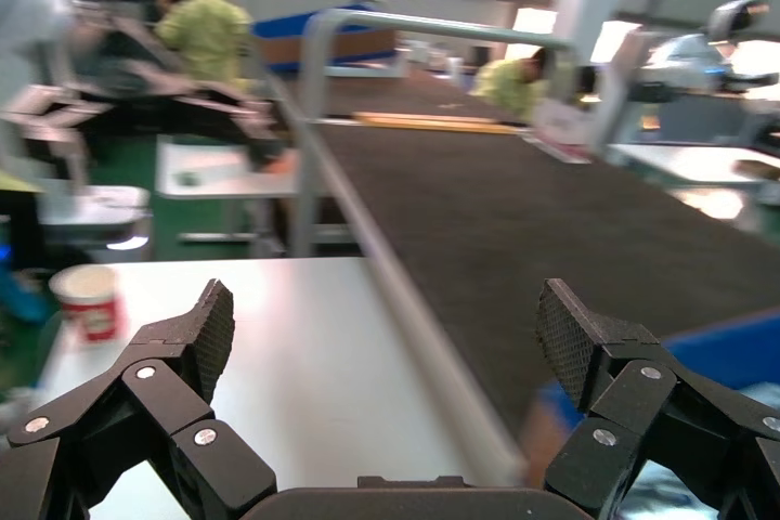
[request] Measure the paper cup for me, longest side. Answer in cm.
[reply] 12.4 cm
